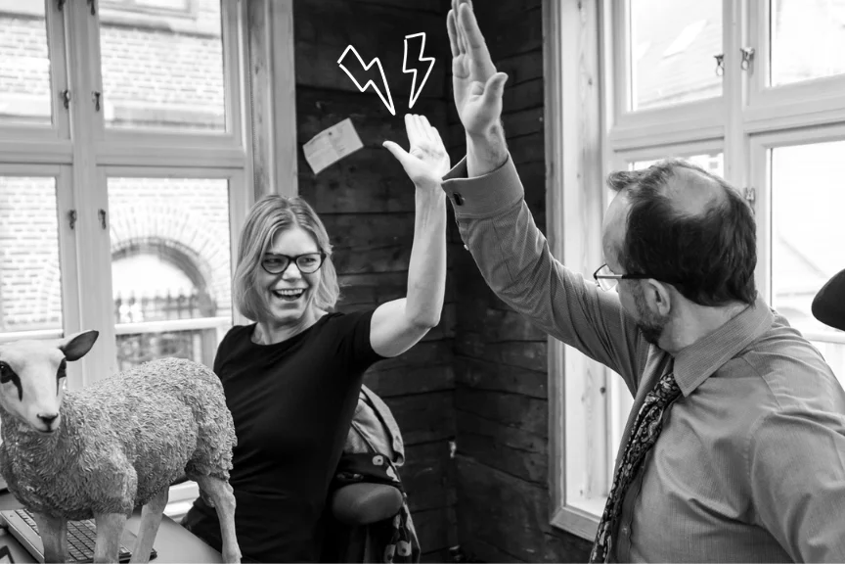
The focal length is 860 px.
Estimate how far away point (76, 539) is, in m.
1.241
